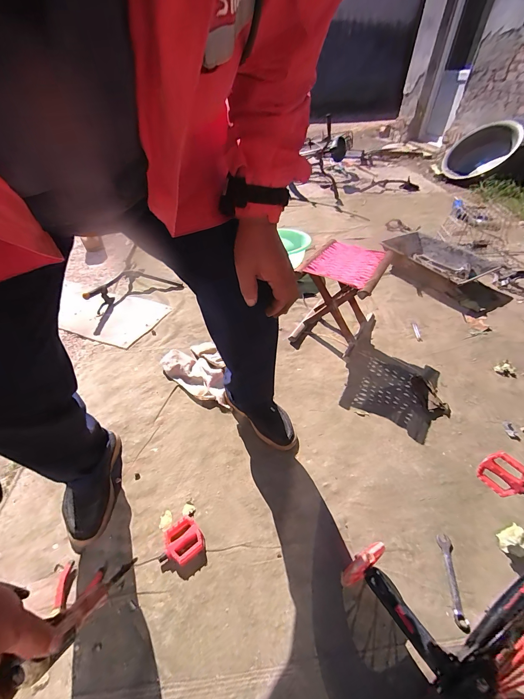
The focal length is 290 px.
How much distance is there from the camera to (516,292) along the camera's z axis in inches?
48.86

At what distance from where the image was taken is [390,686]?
48.1 centimetres

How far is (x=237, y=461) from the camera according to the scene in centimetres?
77.6

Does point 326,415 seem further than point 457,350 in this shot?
No

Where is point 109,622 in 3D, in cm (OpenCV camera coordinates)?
(-28.9, 51.6, 55.3)

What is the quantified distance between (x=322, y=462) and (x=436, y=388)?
0.456 metres

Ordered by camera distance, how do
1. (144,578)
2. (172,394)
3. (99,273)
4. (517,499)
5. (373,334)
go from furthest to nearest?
(99,273)
(373,334)
(172,394)
(517,499)
(144,578)

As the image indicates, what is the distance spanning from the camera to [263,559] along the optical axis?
617mm

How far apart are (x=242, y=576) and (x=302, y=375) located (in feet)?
1.942

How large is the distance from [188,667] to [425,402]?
0.828 meters

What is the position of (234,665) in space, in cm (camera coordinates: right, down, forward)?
(-4.8, 54.6, 50.5)

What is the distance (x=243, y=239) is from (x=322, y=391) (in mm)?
648

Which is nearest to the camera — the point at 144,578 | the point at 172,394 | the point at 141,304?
the point at 144,578

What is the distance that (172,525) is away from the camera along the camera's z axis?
665mm

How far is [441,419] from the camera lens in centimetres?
85.2

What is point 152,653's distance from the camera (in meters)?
0.522

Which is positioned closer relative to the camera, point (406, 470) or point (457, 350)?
point (406, 470)

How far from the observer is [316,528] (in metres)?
0.664

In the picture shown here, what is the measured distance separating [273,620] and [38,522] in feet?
1.891

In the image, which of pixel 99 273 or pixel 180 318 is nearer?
pixel 180 318

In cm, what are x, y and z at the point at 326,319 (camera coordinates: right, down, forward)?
(27.1, -12.6, 123.5)

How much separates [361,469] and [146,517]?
53.7 cm

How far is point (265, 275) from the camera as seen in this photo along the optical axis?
426 mm
